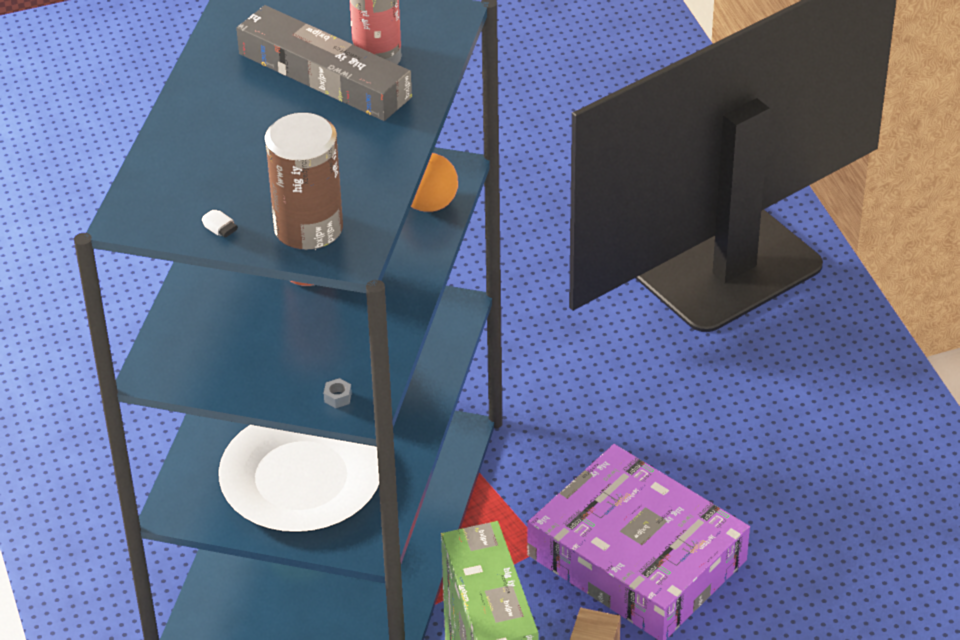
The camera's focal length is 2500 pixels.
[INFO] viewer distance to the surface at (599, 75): 361 cm.
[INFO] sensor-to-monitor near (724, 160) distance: 315 cm.
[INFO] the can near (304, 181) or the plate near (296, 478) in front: The can.
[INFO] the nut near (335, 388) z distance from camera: 255 cm.
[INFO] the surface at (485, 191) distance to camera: 285 cm.
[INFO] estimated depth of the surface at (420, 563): 295 cm.
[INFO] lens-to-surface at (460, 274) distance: 332 cm.
